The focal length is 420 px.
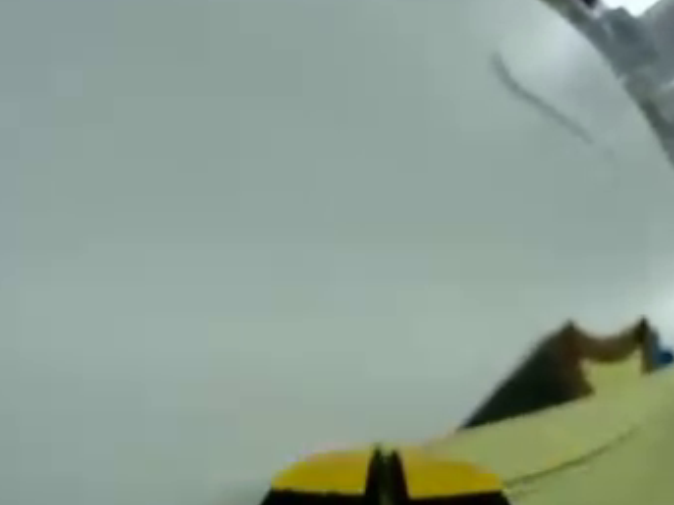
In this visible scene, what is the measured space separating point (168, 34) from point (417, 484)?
0.208m

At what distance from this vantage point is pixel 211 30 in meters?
0.187

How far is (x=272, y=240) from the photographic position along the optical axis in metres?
0.149

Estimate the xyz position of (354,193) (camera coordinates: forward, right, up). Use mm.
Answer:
(180, 7, 26)

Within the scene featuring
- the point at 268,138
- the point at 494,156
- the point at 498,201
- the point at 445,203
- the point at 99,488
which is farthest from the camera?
the point at 494,156

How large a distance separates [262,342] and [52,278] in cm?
7.1

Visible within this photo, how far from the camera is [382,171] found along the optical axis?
0.195 meters

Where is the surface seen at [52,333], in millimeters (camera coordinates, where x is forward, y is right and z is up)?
(98, -83, -22)

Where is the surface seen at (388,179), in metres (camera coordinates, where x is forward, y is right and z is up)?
(0.194, 0.024, 0.034)

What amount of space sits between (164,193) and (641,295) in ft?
1.204

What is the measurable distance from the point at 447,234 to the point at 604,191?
0.268 meters

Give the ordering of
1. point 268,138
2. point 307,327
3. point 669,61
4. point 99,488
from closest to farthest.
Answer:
point 99,488, point 307,327, point 268,138, point 669,61

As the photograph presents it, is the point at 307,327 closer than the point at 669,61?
Yes

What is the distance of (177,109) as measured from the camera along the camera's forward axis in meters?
0.155

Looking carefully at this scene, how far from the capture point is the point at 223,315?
128 mm

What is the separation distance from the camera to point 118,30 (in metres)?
0.159

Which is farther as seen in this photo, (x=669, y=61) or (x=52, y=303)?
(x=669, y=61)

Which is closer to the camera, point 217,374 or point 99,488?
point 99,488

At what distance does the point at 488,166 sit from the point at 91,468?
25.5 cm

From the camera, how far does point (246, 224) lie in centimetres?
14.7

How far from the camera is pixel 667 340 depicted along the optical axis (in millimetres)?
290

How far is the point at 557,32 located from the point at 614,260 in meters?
0.615

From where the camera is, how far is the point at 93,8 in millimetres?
157
